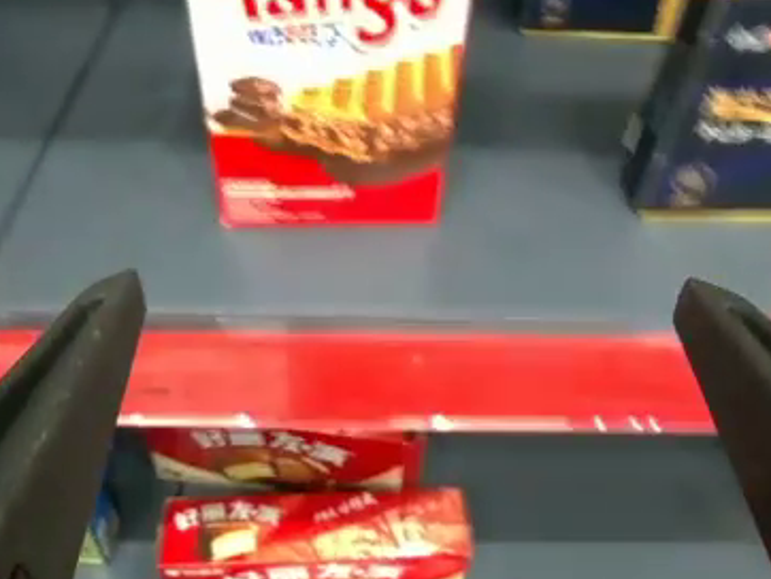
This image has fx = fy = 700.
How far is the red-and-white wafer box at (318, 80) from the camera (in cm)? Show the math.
Real size ≈ 10.1 cm
Edges: (199, 80), (461, 80)
Size in pixels = 461 - 199 = 262 px
Depth = focal length · real size / size in pixels = 700 · 10.1 / 262 = 27.0 cm
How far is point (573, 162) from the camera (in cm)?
36.6
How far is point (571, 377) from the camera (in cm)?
28.9
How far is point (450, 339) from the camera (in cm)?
28.4
